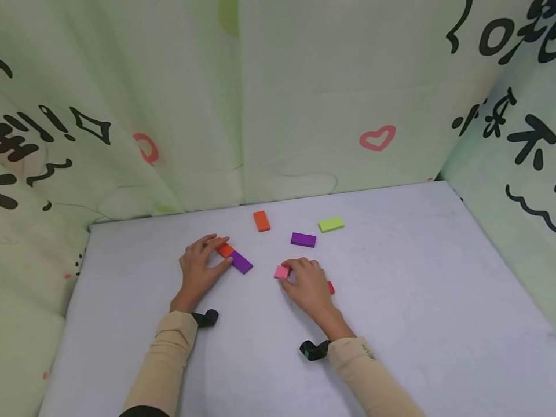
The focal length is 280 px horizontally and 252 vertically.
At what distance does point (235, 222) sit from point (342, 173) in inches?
12.34

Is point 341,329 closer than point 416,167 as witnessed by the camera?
Yes

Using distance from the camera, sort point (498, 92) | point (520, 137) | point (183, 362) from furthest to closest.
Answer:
point (498, 92) > point (520, 137) > point (183, 362)

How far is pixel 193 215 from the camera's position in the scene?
0.763 metres

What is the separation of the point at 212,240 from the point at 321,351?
355 millimetres

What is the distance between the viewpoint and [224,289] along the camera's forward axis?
2.078ft

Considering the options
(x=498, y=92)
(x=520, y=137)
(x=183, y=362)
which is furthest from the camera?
(x=498, y=92)

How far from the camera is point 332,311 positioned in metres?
0.531

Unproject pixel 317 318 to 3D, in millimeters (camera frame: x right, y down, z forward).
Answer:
(72, 222, 517)

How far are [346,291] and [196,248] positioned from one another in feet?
1.183

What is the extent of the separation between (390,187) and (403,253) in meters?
0.227

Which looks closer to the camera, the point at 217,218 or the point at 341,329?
the point at 341,329

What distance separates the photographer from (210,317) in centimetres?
57.8

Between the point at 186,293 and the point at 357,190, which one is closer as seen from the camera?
the point at 186,293

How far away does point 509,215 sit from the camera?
614 mm

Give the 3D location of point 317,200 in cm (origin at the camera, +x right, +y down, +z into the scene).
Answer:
(11.0, -2.5, 78.8)

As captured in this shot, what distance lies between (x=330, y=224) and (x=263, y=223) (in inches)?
6.79

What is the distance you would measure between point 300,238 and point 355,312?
8.62 inches

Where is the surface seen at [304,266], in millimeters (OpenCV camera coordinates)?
(56, 139, 604)

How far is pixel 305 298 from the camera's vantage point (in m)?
0.538

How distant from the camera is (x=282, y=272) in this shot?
642 mm

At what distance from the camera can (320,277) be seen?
59.6cm

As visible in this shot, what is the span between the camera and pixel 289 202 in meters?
0.781
